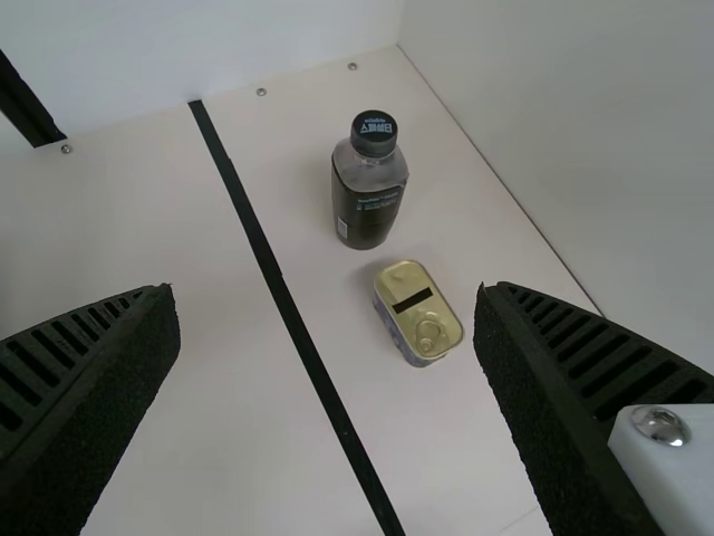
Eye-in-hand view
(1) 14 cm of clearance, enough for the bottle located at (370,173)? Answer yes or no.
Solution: Yes
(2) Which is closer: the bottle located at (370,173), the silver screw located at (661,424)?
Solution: The silver screw is nearer.
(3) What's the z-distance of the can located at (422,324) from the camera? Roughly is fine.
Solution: Looks like 42 cm.
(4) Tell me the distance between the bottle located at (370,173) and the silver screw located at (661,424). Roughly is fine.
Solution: Around 35 cm, point to point.
